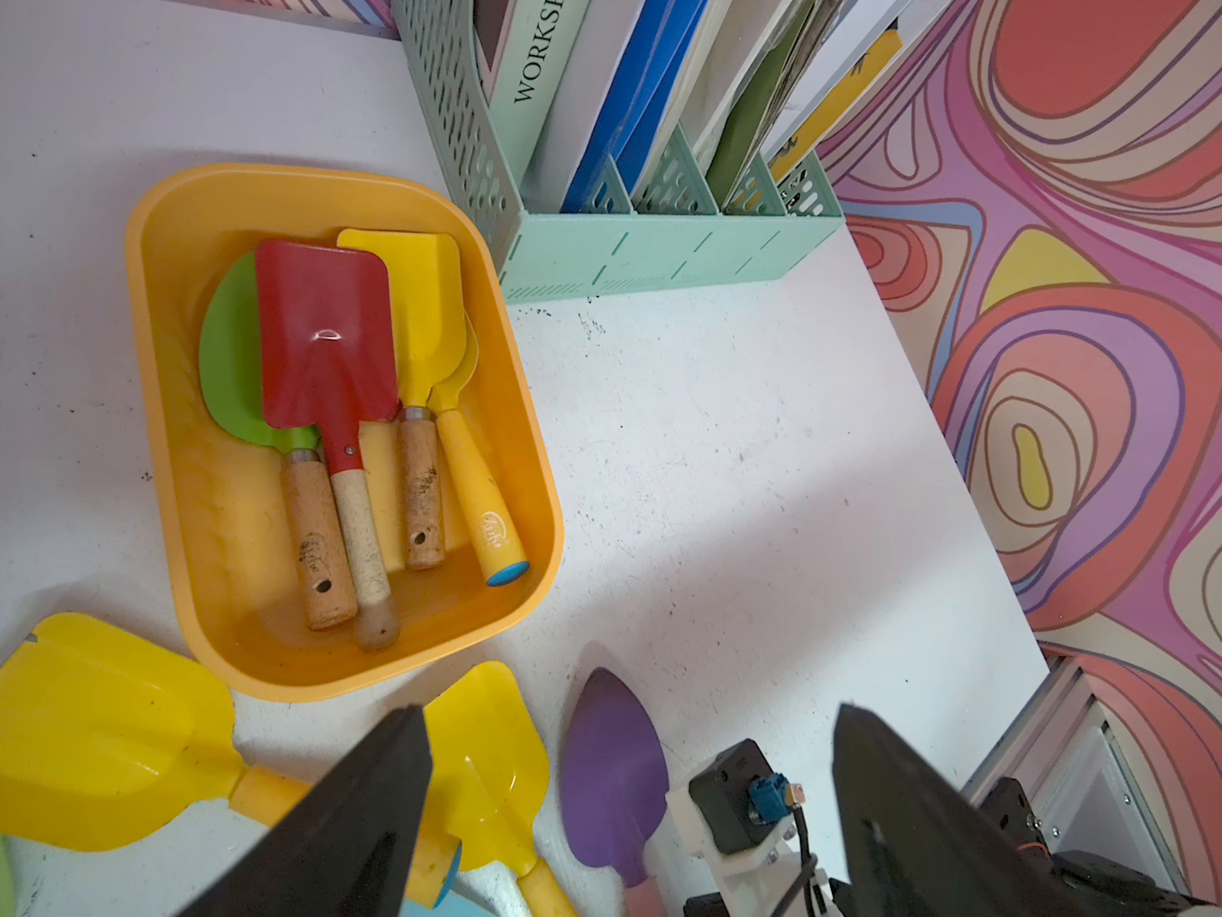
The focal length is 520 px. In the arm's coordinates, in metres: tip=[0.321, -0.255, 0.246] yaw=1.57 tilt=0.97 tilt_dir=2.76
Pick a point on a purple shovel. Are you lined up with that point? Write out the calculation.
Purple shovel: at (616, 776)
Going straight down, the gripper lands at: (426, 704)
Offset right in the picture ≈ 0.113 m
Offset up in the picture ≈ -0.039 m
Picture right, in the arm's axes = (cos(yaw), sin(yaw)) = (cos(1.57), sin(1.57)) = (0.001, 1.000)
Picture up, in the arm's axes = (-sin(yaw), cos(yaw)) = (-1.000, 0.001)
Move = offset right × picture right + offset up × picture up = 0.113 × (0.001, 1.000) + (-0.039) × (-1.000, 0.001) = (0.039, 0.113) m
New position = tip + move = (0.321, -0.255) + (0.039, 0.113) = (0.360, -0.142) m
Length of the move = √(0.039² + 0.113²) = 0.120 m
Lined up (within 0.02 m)? 0.120 ≥ 0.02, so no
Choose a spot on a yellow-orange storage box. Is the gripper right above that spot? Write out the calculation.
Yellow-orange storage box: at (151, 367)
Going straight down, the gripper lands at: (426, 704)
Offset right in the picture ≈ -0.137 m
Offset up in the picture ≈ 0.125 m
Picture right, in the arm's axes = (cos(yaw), sin(yaw)) = (cos(1.57), sin(1.57)) = (0.001, 1.000)
Picture up, in the arm's axes = (-sin(yaw), cos(yaw)) = (-1.000, 0.001)
Move = offset right × picture right + offset up × picture up = -0.137 × (0.001, 1.000) + 0.125 × (-1.000, 0.001) = (-0.125, -0.137) m
New position = tip + move = (0.321, -0.255) + (-0.125, -0.137) = (0.196, -0.392) m
Length of the move = √((-0.125)² + (-0.137)²) = 0.185 m
Lined up (within 0.02 m)? 0.185 ≥ 0.02, so no
